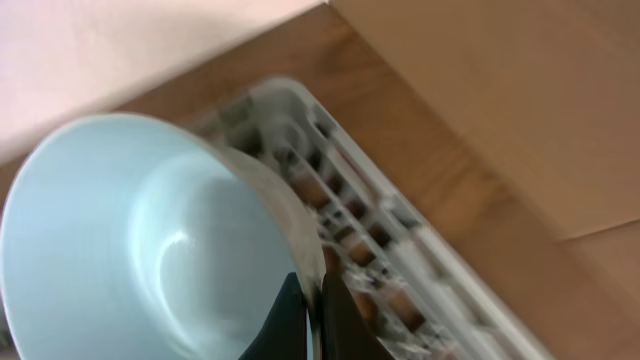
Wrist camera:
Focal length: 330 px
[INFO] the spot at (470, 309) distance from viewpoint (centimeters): 22.9
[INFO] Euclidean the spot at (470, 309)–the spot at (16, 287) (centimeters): 25.1
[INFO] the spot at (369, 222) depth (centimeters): 28.6
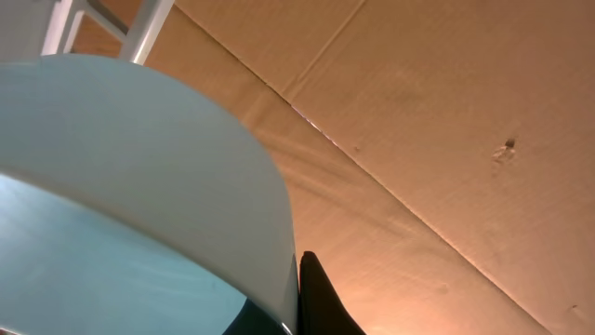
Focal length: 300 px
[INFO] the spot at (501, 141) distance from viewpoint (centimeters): 28.6
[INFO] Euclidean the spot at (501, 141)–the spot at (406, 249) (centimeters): 15.8
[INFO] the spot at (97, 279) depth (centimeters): 13.1
